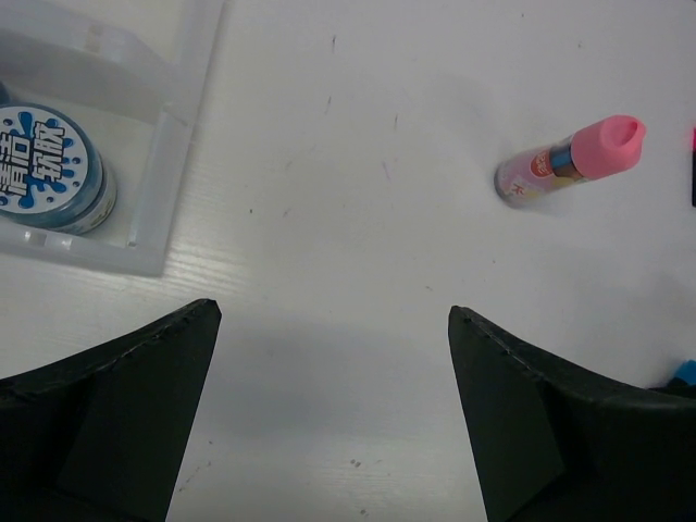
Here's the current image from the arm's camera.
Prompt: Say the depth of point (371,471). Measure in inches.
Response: about 13.9 inches

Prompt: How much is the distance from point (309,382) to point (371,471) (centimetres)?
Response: about 9.4 centimetres

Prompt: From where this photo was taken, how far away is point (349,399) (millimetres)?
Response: about 353 millimetres

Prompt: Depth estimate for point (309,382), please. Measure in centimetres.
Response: about 34.2 centimetres

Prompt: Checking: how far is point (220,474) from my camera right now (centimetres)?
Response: about 31.4 centimetres

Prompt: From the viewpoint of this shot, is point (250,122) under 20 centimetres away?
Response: no

